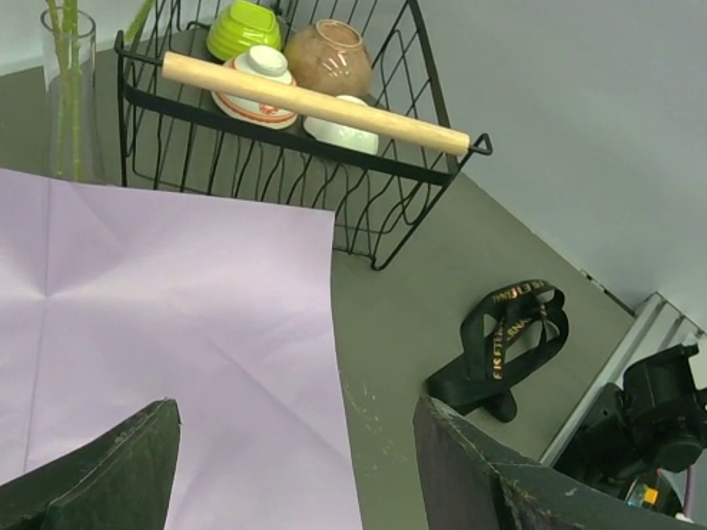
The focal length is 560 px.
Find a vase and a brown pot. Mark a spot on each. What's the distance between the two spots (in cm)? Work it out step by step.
Vase: at (69, 30), depth: about 37.3 cm
Brown pot: at (327, 56), depth: about 73.1 cm
Gap in the image plane: about 25.7 cm
Depth gap = 73.1 - 37.3 = 35.8 cm
Distance = sqrt(gap in the image plane^2 + depth gap^2) = sqrt(25.7^2 + 35.8^2) = 44.1 cm
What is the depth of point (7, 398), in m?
0.44
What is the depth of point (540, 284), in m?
0.66
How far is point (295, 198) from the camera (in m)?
0.65
